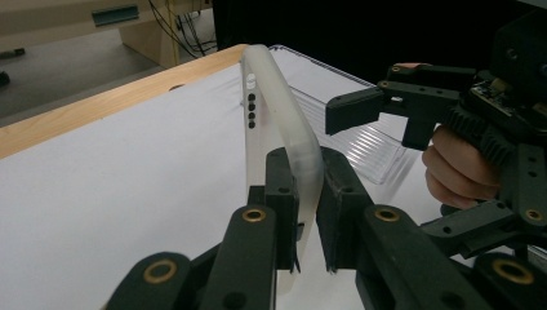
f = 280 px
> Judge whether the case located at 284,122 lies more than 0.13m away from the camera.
no
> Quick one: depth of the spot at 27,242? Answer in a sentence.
That's 0.256m.
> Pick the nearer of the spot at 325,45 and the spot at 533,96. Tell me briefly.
The spot at 533,96.
